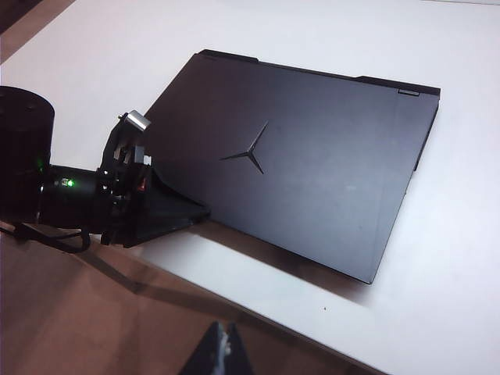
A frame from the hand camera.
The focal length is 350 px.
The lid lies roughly 32.9 centimetres from the fingertips.
